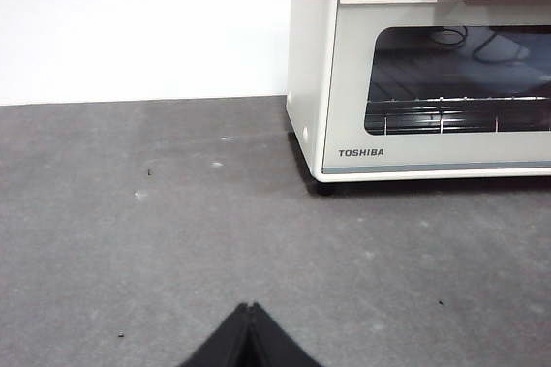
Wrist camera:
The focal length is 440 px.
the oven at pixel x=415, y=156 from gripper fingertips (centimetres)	32.6
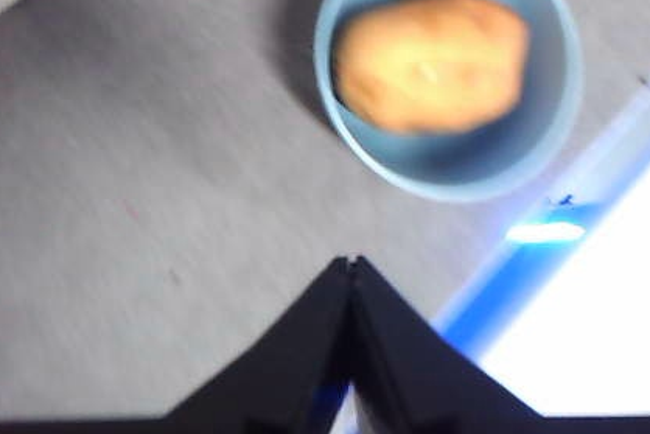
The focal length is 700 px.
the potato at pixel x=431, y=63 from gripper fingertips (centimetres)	19.0
